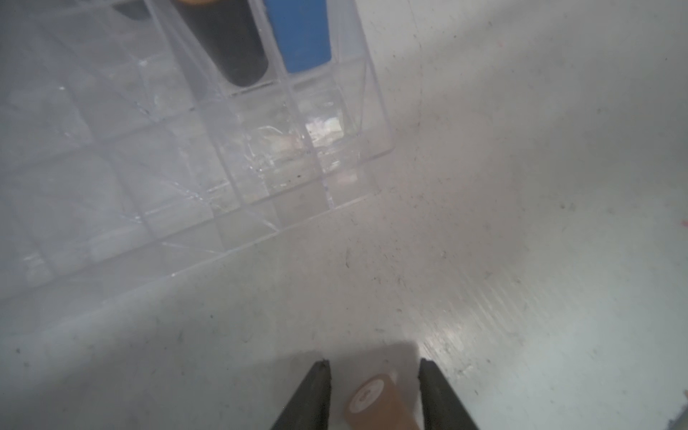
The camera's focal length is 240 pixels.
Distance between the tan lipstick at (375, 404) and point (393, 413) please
0.7cm
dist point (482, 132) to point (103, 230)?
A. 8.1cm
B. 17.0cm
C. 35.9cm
B.
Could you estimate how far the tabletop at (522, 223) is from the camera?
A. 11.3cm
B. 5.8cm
A.
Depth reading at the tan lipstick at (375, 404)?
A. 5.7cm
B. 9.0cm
B.
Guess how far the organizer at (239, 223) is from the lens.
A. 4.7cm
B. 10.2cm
B.
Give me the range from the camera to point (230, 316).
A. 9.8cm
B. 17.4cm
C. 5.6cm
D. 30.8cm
A.
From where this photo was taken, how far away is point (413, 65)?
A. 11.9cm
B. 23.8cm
A.
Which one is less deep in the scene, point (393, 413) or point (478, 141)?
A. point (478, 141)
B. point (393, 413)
B.
